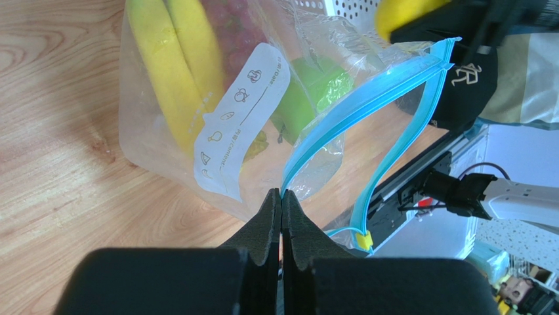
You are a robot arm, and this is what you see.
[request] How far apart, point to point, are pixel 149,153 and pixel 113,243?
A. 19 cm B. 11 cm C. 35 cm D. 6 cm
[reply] B.
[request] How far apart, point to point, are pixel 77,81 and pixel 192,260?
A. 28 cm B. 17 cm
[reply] A.
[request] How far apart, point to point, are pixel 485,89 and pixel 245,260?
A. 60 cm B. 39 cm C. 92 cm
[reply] A.
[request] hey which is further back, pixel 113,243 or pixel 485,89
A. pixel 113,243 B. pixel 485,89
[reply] B.
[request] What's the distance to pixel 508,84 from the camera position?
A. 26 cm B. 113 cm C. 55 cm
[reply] C.
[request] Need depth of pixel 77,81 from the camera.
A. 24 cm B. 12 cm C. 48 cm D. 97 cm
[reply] A.
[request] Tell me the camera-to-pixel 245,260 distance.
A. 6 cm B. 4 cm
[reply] B.
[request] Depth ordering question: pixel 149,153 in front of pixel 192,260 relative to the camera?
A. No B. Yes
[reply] A.
